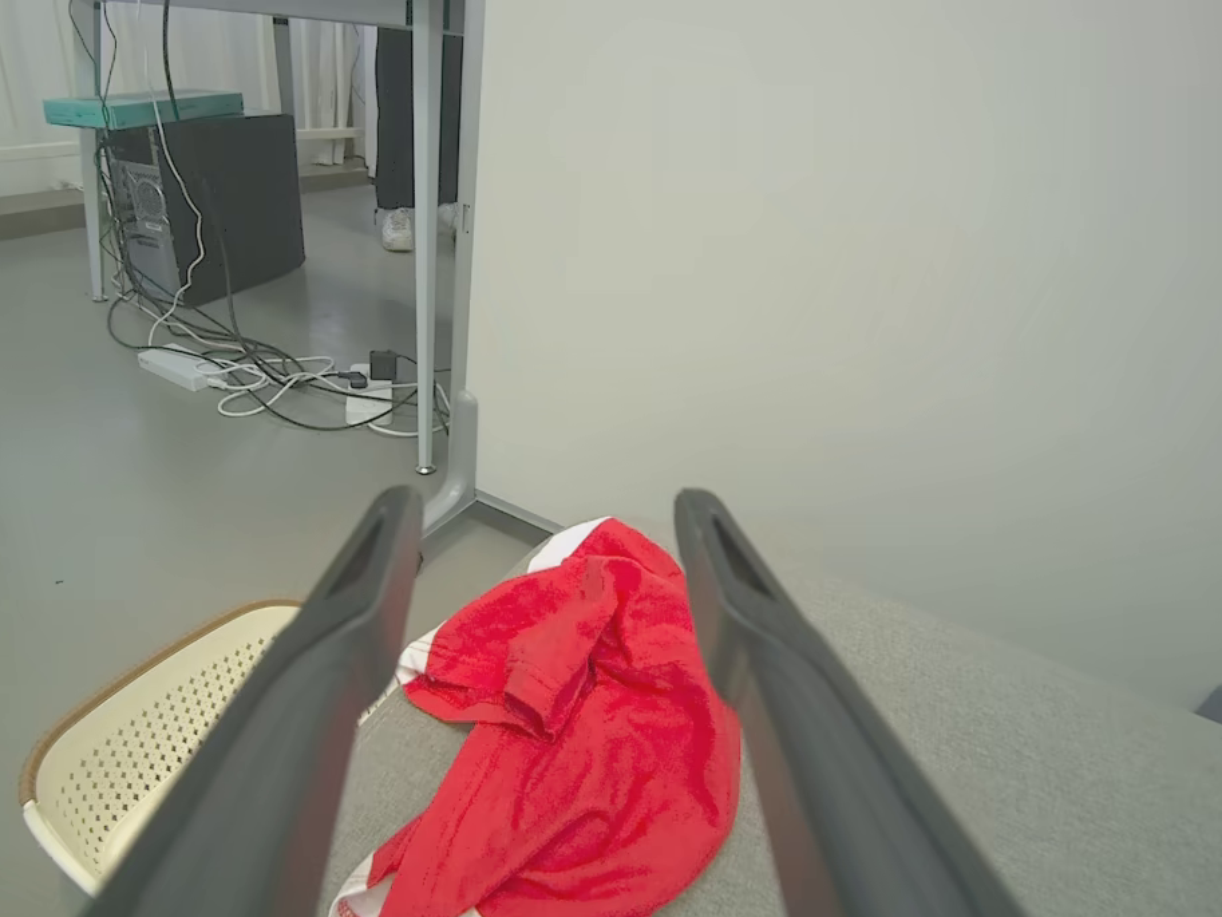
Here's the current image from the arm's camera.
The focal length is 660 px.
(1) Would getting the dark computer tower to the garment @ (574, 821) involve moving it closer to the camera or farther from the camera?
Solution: closer
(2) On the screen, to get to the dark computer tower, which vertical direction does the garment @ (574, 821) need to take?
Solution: up
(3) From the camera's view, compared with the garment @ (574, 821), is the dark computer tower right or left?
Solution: left
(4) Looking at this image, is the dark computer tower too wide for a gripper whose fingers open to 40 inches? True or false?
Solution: false
